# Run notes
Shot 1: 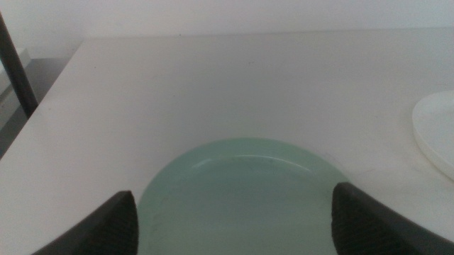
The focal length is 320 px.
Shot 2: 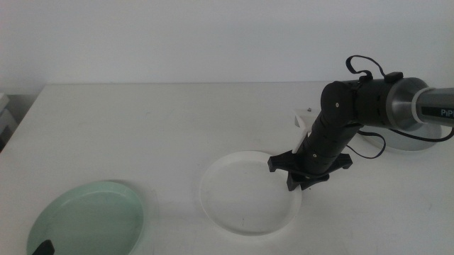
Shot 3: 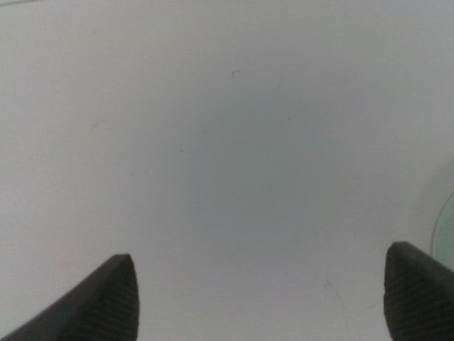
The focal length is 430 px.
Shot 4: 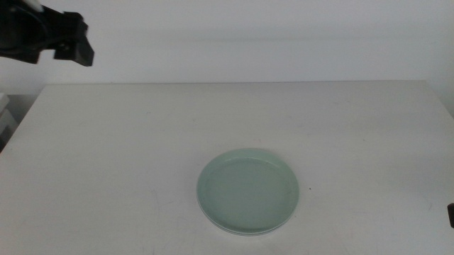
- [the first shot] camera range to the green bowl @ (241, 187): 29.4 cm.
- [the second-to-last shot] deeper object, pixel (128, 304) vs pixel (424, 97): Pixel (424, 97).
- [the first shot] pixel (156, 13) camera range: 57.8 cm.
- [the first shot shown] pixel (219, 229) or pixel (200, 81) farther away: Pixel (200, 81).
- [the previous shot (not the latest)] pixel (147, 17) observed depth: 47.7 cm.
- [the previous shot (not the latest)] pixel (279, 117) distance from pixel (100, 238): 21.0 cm.
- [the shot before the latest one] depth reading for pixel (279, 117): 43.4 cm.
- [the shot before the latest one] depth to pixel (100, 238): 41.2 cm.
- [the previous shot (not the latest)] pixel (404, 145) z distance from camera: 41.5 cm.
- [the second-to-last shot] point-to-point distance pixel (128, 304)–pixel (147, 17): 42.3 cm.
